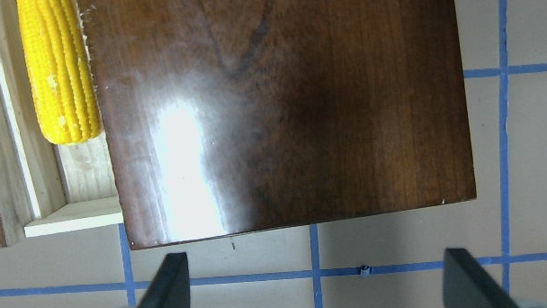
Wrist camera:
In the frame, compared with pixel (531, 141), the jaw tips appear lower.
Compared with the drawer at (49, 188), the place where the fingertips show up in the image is lower.
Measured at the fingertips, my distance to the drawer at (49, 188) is 35.8 centimeters.
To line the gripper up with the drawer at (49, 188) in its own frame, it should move 24.7 centimeters to the left and 5.1 centimeters down.
